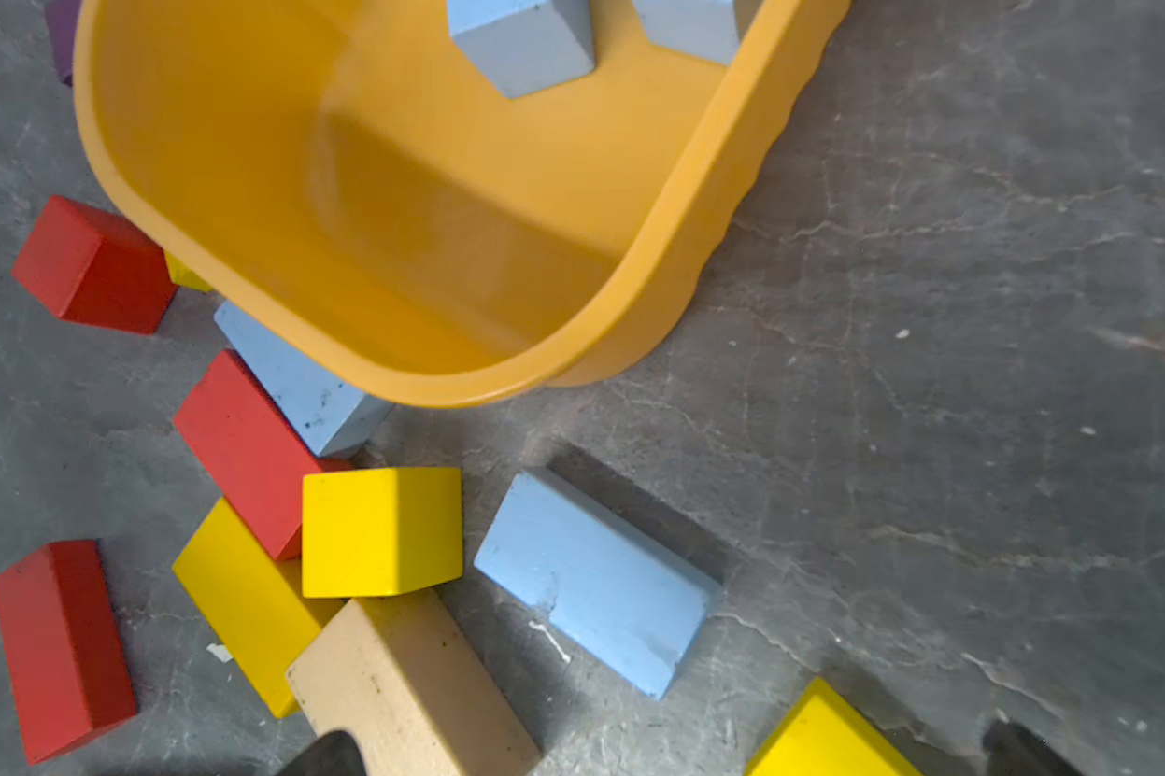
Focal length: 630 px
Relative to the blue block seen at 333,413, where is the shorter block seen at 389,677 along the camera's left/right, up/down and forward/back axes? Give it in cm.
right 3.0 cm; down 6.0 cm; back 3.0 cm
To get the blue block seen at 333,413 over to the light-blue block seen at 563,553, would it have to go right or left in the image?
right
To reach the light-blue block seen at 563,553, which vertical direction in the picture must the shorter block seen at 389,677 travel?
up
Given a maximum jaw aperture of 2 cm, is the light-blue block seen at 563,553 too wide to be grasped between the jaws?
yes
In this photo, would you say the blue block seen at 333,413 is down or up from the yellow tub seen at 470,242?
down
